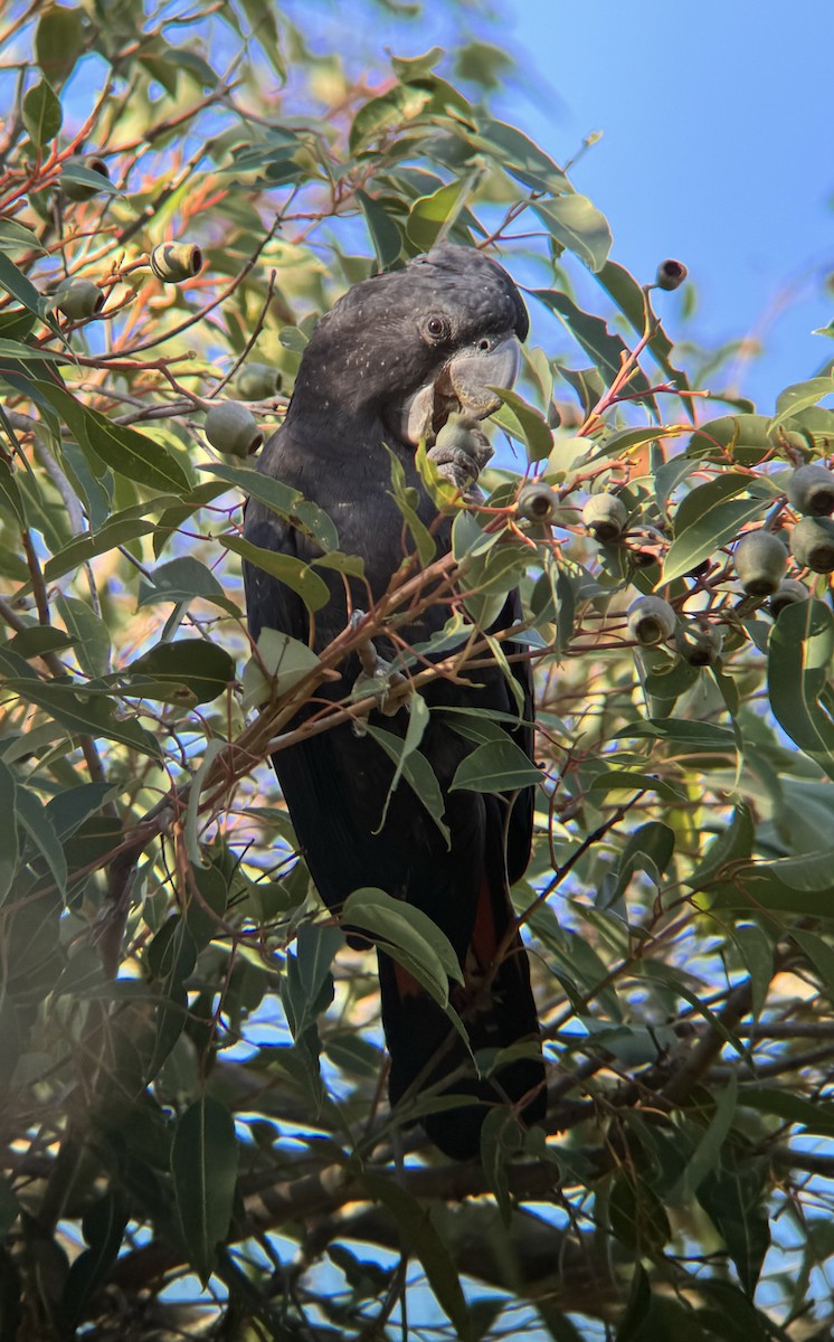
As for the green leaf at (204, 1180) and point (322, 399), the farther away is point (322, 399).
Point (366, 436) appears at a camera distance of 141.1cm.
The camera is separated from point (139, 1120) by 125.1cm.
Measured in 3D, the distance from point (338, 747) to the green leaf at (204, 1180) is 35.2cm.
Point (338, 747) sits 140.3cm from the camera.
